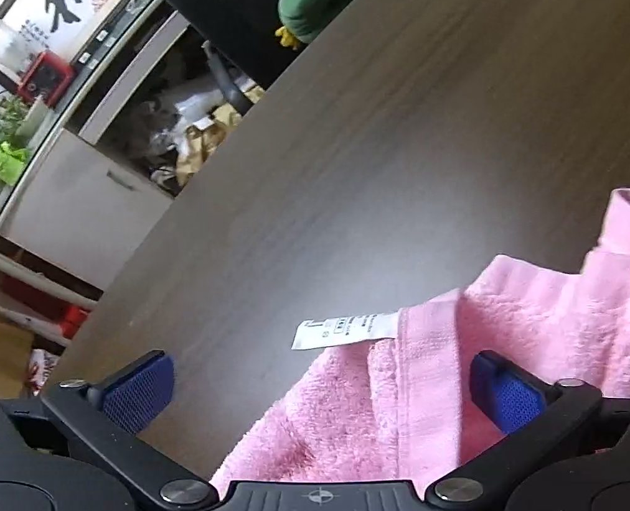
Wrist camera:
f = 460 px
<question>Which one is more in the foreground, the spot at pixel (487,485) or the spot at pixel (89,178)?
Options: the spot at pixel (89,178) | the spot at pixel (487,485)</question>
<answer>the spot at pixel (487,485)</answer>
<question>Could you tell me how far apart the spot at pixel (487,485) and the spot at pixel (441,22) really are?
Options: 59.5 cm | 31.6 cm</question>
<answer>31.6 cm</answer>
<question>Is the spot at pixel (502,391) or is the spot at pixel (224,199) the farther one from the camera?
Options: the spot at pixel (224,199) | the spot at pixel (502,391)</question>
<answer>the spot at pixel (224,199)</answer>
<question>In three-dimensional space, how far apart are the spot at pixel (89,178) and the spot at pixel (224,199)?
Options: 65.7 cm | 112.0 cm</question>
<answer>112.0 cm</answer>
